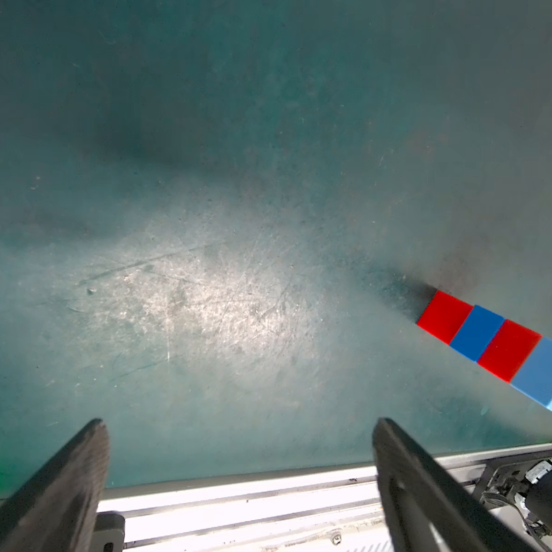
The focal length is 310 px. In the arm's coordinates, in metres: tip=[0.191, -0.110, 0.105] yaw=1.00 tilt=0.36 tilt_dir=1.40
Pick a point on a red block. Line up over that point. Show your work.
Red block: pixel (515, 340)
Going straight down, the gripper lands at: (187, 309)
Error right in the image ≈ 0.176 m
Error up in the image ≈ -0.017 m
Image right, in the arm's axes = (cos(yaw), sin(yaw)) = (cos(1.00), sin(1.00)) = (0.540, 0.841)
Image up, in the arm's axes = (-sin(yaw), cos(yaw)) = (-0.841, 0.540)
Move = error right × image right + error up × image up = 0.176 × (0.540, 0.841) + (-0.017) × (-0.841, 0.540) = (0.109, 0.139) m
Target = tip + move = (0.191, -0.110) + (0.109, 0.139) = (0.300, 0.029) m
Length of the move = √(0.109² + 0.139²) = 0.177 m
Already lined up (within 0.02 m)? 0.177 ≥ 0.02, so no
